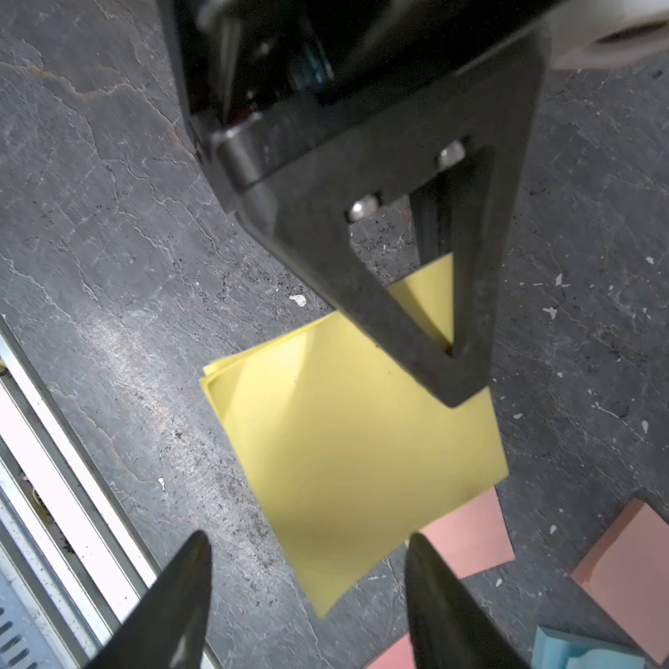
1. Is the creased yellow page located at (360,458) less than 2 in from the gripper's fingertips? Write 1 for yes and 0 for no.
1
